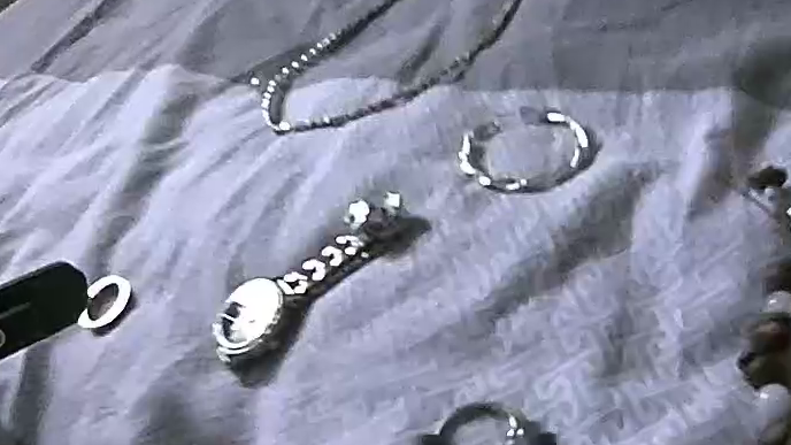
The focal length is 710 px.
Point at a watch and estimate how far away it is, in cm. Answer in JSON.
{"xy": [256, 317], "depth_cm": 18.9}
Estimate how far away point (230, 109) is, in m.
0.28
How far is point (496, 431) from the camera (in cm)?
14.6
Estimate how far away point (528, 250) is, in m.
0.18
